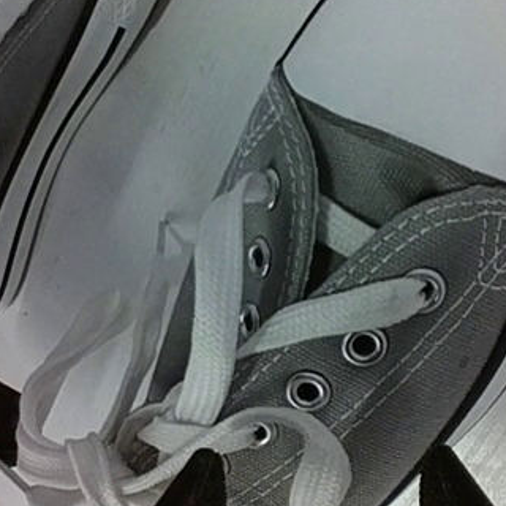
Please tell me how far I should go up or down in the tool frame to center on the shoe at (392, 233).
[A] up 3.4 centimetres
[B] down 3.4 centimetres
[A]
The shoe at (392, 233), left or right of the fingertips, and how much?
right 1.1 centimetres
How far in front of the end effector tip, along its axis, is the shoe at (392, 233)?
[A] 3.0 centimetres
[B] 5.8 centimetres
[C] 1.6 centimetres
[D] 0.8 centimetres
[A]
